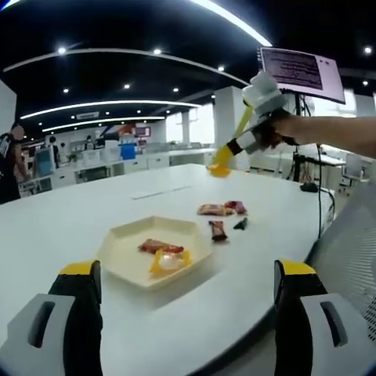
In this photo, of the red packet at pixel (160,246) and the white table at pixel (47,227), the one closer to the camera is the red packet.
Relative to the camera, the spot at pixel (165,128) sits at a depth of 542 centimeters.
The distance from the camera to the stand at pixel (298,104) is 80 centimeters.
